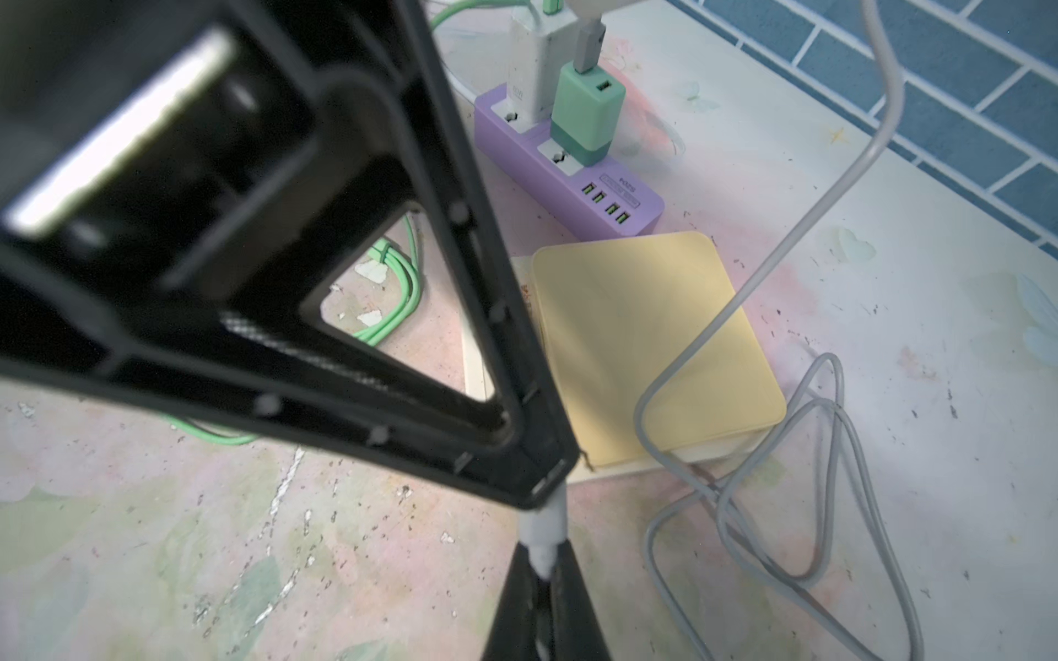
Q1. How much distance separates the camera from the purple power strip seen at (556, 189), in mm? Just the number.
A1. 272

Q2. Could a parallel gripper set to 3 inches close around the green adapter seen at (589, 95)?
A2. Yes

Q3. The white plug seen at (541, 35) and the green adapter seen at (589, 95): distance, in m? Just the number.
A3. 0.043

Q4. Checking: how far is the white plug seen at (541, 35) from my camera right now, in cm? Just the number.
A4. 22.6

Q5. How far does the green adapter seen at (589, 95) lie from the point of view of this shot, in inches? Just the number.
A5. 9.1

